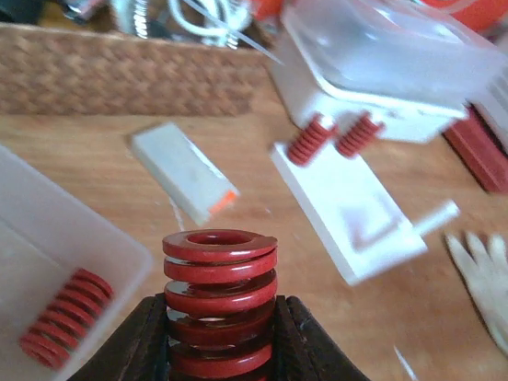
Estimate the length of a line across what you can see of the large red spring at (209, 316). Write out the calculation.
Actual size ≈ 2.5 cm
Edge pixels: (168, 316), (271, 316)
Size in the image = 271 − 168 = 103 px
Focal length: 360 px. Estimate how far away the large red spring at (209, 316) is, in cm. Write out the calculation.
Distance from the camera = focal length × actual size / size in the image = 360 × 2.5 / 103 = 8.7 cm
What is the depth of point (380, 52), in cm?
37.2
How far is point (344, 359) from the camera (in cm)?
6.0
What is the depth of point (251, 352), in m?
0.082
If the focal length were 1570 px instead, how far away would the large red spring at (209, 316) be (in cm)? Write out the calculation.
Distance from the camera = focal length × actual size / size in the image = 1570 × 2.5 / 103 = 38.1 cm
